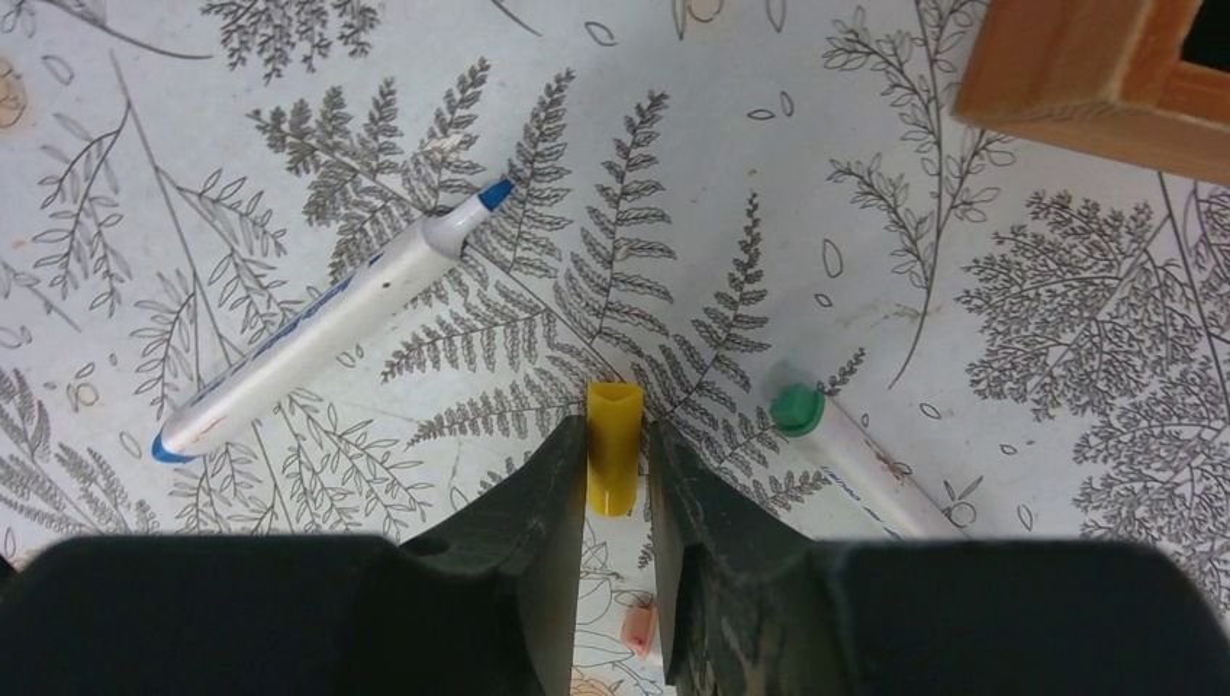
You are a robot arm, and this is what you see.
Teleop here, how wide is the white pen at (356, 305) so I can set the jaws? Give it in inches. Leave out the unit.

0.5

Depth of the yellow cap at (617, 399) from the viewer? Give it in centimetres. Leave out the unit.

13.5

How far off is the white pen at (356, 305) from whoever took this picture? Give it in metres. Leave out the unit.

0.136

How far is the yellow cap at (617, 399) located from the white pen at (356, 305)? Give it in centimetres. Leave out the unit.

6.0

